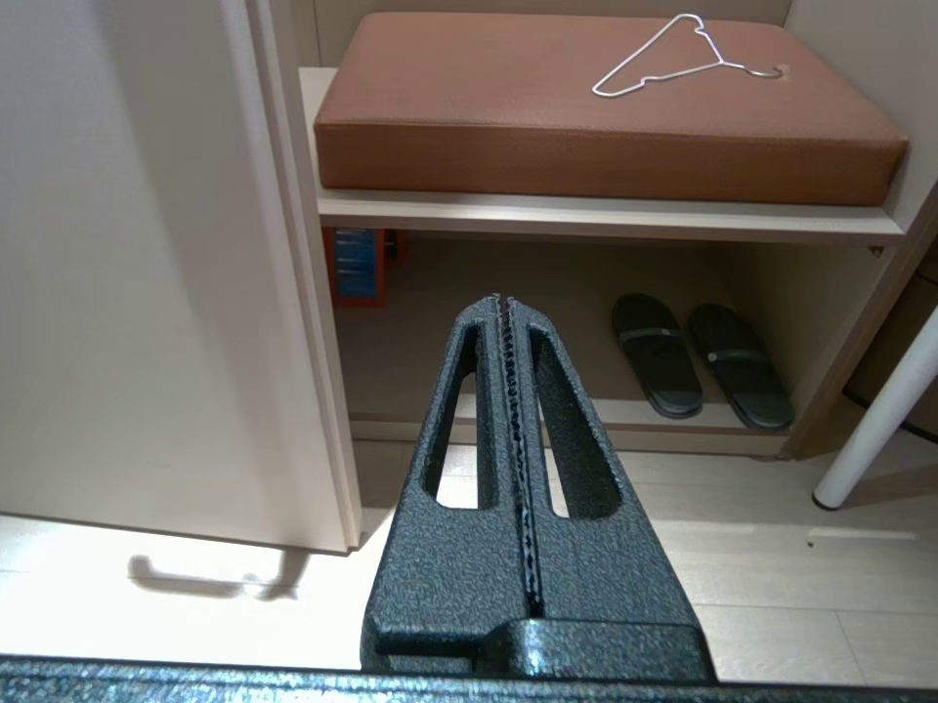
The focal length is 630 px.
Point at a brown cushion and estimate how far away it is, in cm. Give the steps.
Pixel: (464, 110)
Edges: (325, 97), (886, 116)
Size in the image = √((886 − 325)² + (116 − 97)²) = 561 px
Physical size ≈ 67.5 cm
Distance = focal length × physical size ÷ size in the image = 630 × 67.5 ÷ 561 = 75.8 cm
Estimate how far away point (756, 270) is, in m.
1.097
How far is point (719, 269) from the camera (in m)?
1.244
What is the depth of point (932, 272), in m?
0.892
